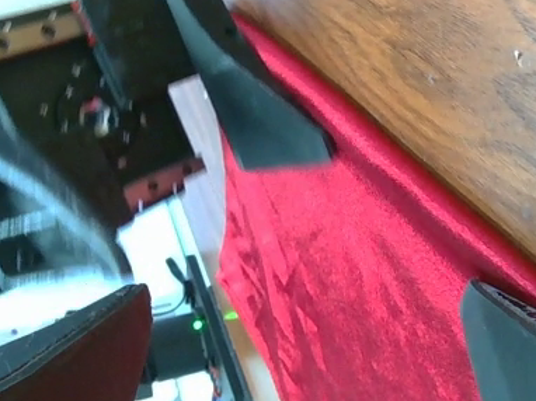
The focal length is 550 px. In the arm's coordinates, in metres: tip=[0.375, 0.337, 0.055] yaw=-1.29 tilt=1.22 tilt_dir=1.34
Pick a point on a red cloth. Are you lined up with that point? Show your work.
Red cloth: pixel (351, 255)
Spot straight below the gripper: (437, 265)
Error right in the image ≈ -0.059 m
Error up in the image ≈ -0.024 m
Image right, in the arm's axes = (cos(yaw), sin(yaw)) = (cos(-1.29), sin(-1.29)) = (0.277, -0.961)
Image up, in the arm's axes = (-sin(yaw), cos(yaw)) = (0.961, 0.277)
Move = error right × image right + error up × image up = -0.059 × (0.277, -0.961) + (-0.024) × (0.961, 0.277) = (-0.039, 0.050) m
Goal = tip + move = (0.375, 0.337) + (-0.039, 0.050) = (0.336, 0.387) m
Distance to move = √((-0.039)² + 0.050²) = 0.063 m
Lined up (within 0.02 m)? 0.063 ≥ 0.02, so no
